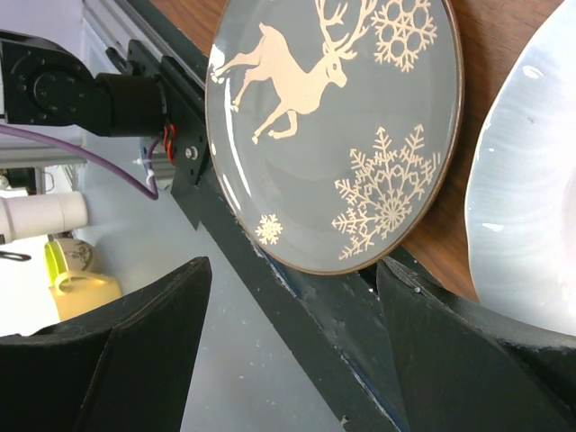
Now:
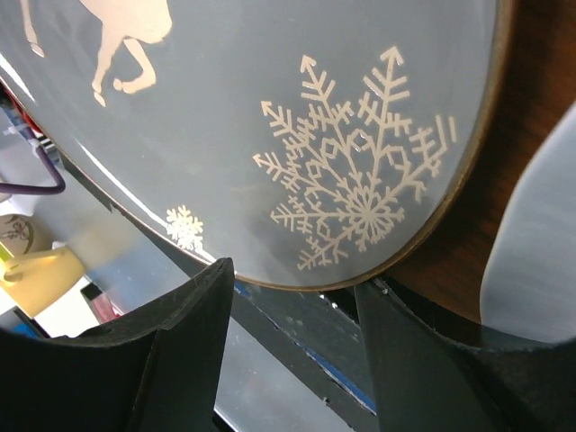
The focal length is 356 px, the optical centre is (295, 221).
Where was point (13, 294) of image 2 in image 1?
[58, 302]
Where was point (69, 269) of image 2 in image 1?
[110, 294]
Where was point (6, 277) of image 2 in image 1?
[60, 286]
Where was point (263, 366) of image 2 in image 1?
[286, 390]
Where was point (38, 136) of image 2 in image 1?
[154, 168]
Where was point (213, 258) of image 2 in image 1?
[294, 250]
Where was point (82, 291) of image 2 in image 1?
hidden
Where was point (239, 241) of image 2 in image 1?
[323, 232]
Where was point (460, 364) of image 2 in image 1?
on the gripper
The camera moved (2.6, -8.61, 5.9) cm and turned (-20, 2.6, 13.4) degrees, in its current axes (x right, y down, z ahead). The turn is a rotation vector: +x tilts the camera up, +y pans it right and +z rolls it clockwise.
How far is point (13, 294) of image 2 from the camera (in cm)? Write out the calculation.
Same point in image 1: (58, 302)
Lens distortion: small
Corrected for the turn = (58, 302) rotated by (20, -2.6, -13.4) degrees = (56, 232)
Disparity in y = 232 - 294 = -62 px
Pixels from centre = 232 - 221 = 11 px
Depth = (focal length × move down - pixels from centre × move ahead) / disparity = (356 × (-8.61) - 11 × 5.9) / (-62) = (-3065.16 - 64.9) / (-62) = -3130.06 / (-62) = 50.5 cm
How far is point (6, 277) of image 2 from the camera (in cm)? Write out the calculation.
Same point in image 1: (60, 286)
Lens distortion: small
Corrected for the turn = (60, 286) rotated by (20, -2.6, -13.4) degrees = (51, 217)
Disparity in y = 217 - 277 = -60 px
Pixels from centre = 217 - 221 = -4 px
Depth = (focal length × move down - pixels from centre × move ahead) / disparity = (356 × (-8.61) - (-4) × 5.9) / (-60) = (-3065.16 - (-23.6)) / (-60) = -3041.56 / (-60) = 50.7 cm
